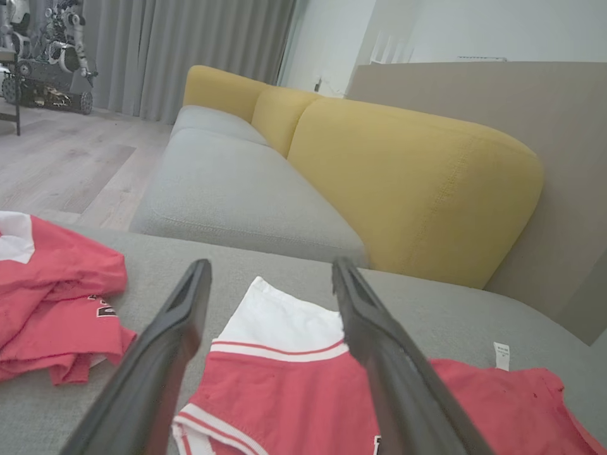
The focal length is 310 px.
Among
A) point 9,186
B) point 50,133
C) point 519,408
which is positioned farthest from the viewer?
point 50,133

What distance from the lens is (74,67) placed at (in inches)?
101.96

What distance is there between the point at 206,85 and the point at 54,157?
1500mm

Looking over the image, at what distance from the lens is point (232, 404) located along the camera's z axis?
0.232 m

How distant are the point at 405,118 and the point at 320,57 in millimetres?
1750

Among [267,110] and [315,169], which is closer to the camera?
[315,169]

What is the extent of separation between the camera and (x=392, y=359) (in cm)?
7.1

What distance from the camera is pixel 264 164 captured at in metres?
1.139

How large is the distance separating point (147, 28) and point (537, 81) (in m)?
3.472

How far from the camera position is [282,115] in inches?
73.92

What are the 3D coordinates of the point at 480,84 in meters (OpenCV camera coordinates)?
(0.561, -0.453, 1.046)

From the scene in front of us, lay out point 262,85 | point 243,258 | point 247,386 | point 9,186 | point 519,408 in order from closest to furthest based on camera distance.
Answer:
point 247,386
point 519,408
point 243,258
point 9,186
point 262,85

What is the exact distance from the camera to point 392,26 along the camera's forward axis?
1813 mm

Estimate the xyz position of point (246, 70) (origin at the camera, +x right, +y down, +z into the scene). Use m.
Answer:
(-0.639, -1.755, 3.454)

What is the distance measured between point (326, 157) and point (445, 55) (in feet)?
2.959

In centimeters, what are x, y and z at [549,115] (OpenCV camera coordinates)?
(61.9, -28.1, 83.3)

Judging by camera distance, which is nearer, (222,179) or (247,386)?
(247,386)

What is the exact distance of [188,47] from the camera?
320.0 centimetres

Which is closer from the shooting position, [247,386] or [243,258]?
[247,386]

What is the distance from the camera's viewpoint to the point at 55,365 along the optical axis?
19.4 centimetres

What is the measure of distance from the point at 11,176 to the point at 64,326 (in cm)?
148.9

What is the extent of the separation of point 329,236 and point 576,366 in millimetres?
481

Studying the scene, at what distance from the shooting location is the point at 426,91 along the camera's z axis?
4.195ft
